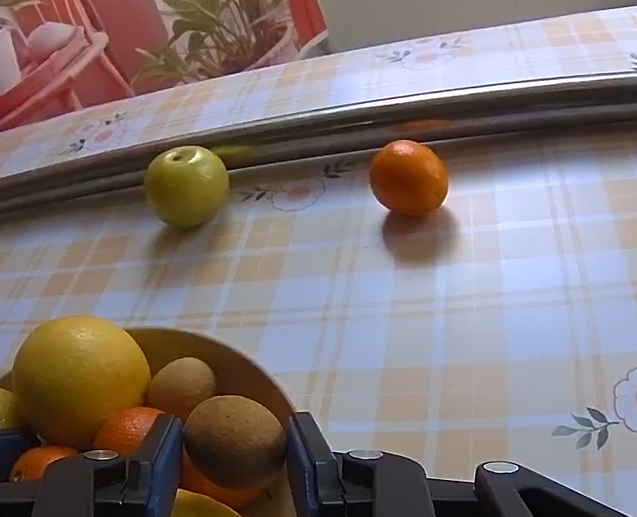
### From this vantage point, how far off is pixel (x=252, y=393)? (Unit: mm) Tell me briefly.
It's about 221 mm away.

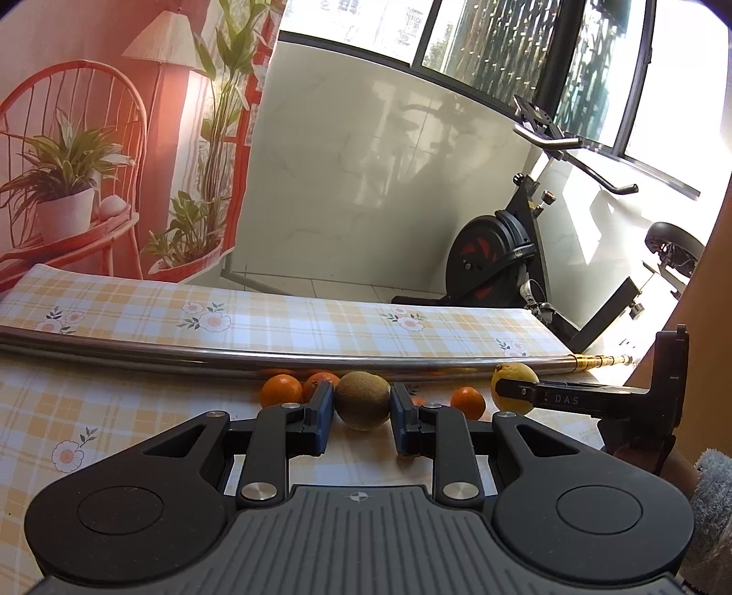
### From this vantage point, how far off is pixel (x=278, y=289)? (Unit: mm) Tell me briefly.
It's about 1385 mm away.

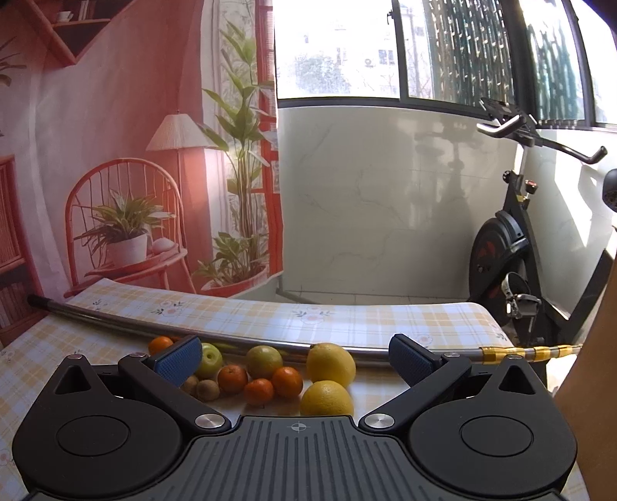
### From this vantage point, how far off is pixel (x=248, y=273)? (Unit: mm) Tell me briefly.
It's about 1221 mm away.

